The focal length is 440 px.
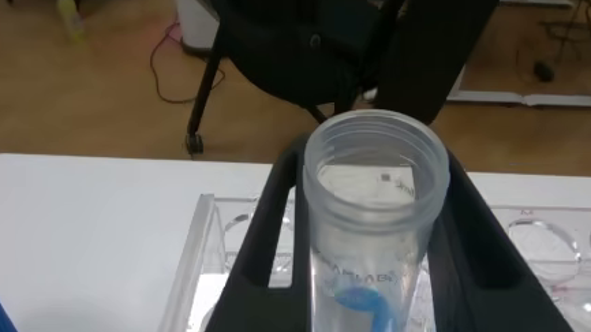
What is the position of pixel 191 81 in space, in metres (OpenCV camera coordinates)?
(-0.389, -0.320, 1.702)

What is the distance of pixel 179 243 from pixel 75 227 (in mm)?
63

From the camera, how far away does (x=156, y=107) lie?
1.580 meters

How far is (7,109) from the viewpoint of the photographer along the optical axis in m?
1.578

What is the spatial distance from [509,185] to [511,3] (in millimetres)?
2363

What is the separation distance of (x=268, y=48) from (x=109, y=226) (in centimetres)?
63.0

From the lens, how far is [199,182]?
0.286m

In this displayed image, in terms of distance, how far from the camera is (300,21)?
74.9 centimetres

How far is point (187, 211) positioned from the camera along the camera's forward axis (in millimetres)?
267

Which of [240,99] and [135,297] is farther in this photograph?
[240,99]

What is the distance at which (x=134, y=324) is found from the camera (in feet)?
0.704

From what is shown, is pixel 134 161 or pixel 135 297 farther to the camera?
pixel 134 161

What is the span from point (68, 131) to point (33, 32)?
0.805m

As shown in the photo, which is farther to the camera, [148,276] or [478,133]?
[478,133]

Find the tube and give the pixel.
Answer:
[367, 272]

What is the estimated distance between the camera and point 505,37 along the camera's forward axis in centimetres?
196.0

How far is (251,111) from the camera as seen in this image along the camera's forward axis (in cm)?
155.6

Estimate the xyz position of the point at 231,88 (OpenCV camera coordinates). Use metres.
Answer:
(-0.235, -0.288, 1.658)
